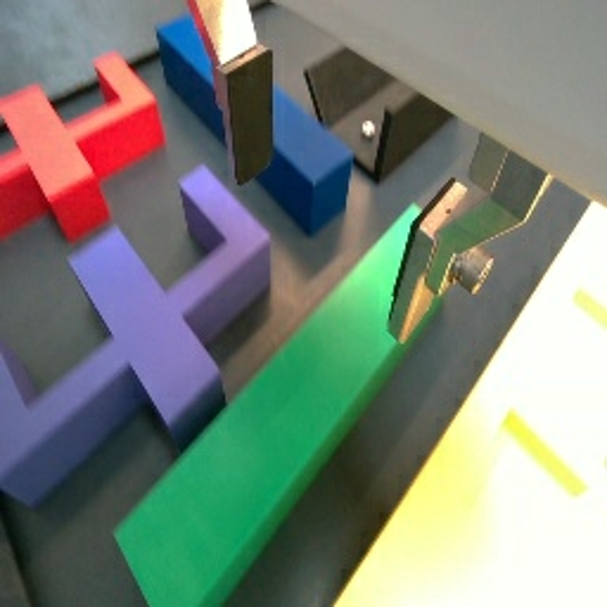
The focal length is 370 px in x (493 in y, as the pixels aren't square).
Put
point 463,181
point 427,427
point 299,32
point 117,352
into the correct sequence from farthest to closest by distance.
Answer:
1. point 299,32
2. point 463,181
3. point 427,427
4. point 117,352

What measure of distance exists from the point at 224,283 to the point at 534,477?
15.8 centimetres

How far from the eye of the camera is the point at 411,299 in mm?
121

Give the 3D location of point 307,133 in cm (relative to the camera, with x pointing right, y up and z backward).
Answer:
(0.7, 8.9, -25.5)

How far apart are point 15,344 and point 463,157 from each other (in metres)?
0.34

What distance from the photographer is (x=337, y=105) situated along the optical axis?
0.31 meters

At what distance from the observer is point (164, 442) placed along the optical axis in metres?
0.19

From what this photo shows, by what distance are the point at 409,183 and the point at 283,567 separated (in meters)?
0.23

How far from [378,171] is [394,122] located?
0.03 m

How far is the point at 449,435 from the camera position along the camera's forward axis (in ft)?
0.47

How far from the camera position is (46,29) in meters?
0.31

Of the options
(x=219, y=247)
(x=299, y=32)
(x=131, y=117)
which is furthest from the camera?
(x=299, y=32)

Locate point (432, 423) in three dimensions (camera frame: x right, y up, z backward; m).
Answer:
(0.075, -0.048, -0.203)

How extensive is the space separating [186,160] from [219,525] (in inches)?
8.76

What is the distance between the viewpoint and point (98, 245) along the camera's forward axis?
212mm

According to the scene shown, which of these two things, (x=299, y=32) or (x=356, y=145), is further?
(x=299, y=32)

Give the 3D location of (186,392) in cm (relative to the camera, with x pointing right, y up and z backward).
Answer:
(-5.1, -3.0, -17.3)

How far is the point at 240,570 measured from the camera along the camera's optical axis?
155mm

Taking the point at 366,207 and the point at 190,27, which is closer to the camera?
the point at 366,207

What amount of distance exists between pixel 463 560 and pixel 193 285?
0.15 metres

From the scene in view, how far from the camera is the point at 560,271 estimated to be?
185mm

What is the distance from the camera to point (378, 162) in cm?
28.0
